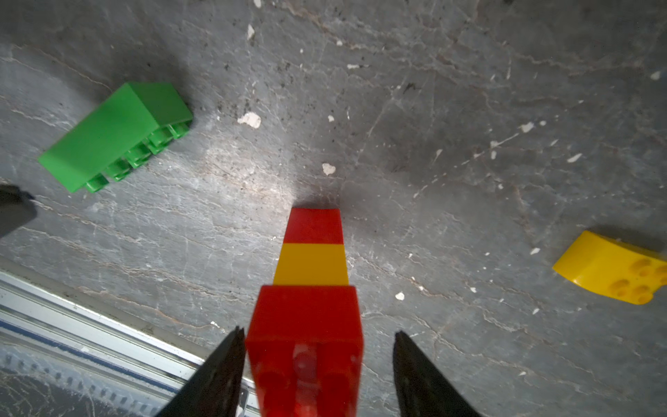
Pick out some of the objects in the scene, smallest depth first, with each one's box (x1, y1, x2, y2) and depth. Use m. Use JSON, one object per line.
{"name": "green toy block", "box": [39, 82, 193, 193], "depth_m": 0.103}
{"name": "yellow toy block", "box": [273, 243, 349, 286], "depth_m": 0.105}
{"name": "red toy block", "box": [283, 208, 344, 245], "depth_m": 0.133}

